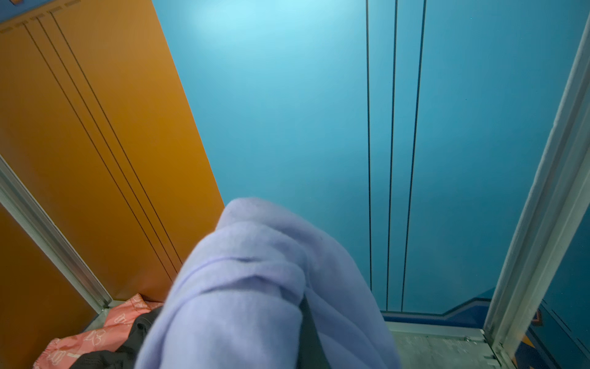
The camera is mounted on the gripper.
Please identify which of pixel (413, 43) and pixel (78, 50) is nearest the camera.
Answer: pixel (413, 43)
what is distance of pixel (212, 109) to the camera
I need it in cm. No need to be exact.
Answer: 40
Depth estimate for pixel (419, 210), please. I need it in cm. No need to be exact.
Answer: 41
